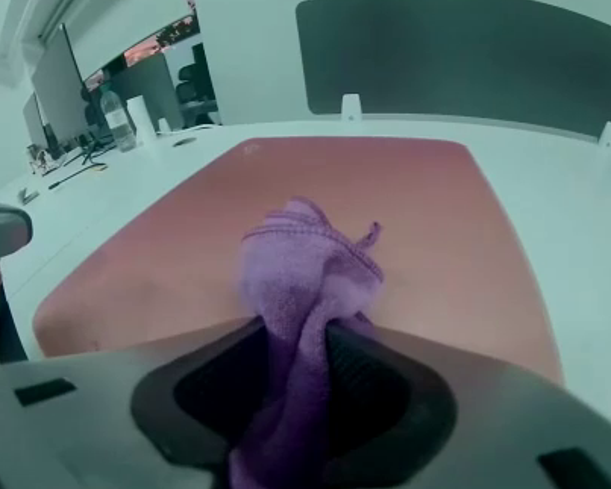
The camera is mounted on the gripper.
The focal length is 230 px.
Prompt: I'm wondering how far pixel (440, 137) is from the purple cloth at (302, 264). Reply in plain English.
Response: My estimate is 36.1 cm.

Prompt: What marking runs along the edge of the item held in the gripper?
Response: a stitched hem

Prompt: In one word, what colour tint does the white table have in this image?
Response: Greenish

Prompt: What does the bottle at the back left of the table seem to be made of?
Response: clear plastic

